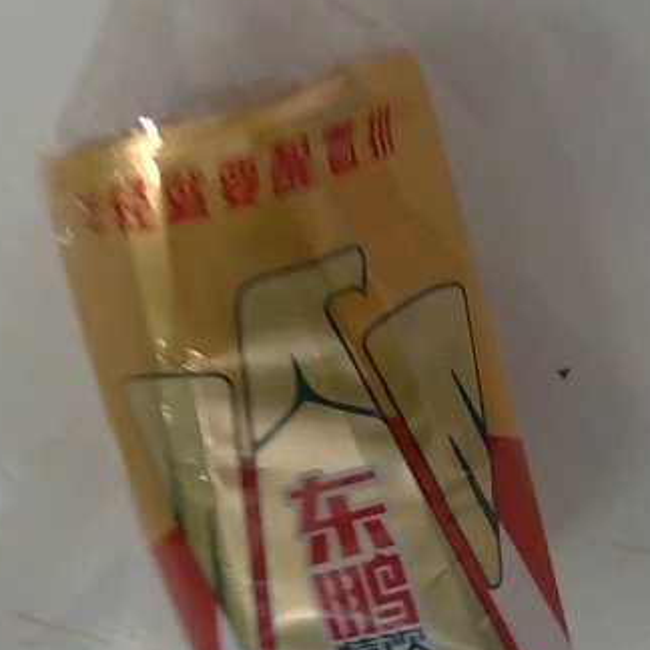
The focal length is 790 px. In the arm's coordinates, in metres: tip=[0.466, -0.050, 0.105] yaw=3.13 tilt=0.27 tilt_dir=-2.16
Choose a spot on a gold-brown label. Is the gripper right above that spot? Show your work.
Gold-brown label: pixel (289, 328)
Where the gripper would land: (306, 450)
Offset right in the image ~ -0.002 m
Offset up in the image ~ 0.019 m
Image right, in the arm's axes = (cos(yaw), sin(yaw)) = (cos(3.13), sin(3.13)) = (-1.000, 0.012)
Image up, in the arm's axes = (-sin(yaw), cos(yaw)) = (-0.012, -1.000)
Move = offset right * image right + offset up * image up = -0.002 * (-1.000, 0.012) + 0.019 * (-0.012, -1.000) = (0.002, -0.019) m
Goal = tip + move = (0.466, -0.050) + (0.002, -0.019) = (0.468, -0.069) m
Distance to move = sqrt(0.002**2 + (-0.019)**2) = 0.019 m
Lined up (within 0.02 m)? 0.019 < 0.02, so yes
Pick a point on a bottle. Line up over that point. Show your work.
Bottle: pixel (257, 215)
Where the gripper would land: (306, 450)
Offset right in the image ~ -0.006 m
Offset up in the image ~ 0.035 m
Image right, in the arm's axes = (cos(yaw), sin(yaw)) = (cos(3.13), sin(3.13)) = (-1.000, 0.012)
Image up, in the arm's axes = (-sin(yaw), cos(yaw)) = (-0.012, -1.000)
Move = offset right * image right + offset up * image up = -0.006 * (-1.000, 0.012) + 0.035 * (-0.012, -1.000) = (0.006, -0.035) m
Goal = tip + move = (0.466, -0.050) + (0.006, -0.035) = (0.472, -0.085) m
Distance to move = sqrt(0.006**2 + (-0.035)**2) = 0.036 m
Lined up before moving (within 0.02 m)? 0.036 >= 0.02, so no
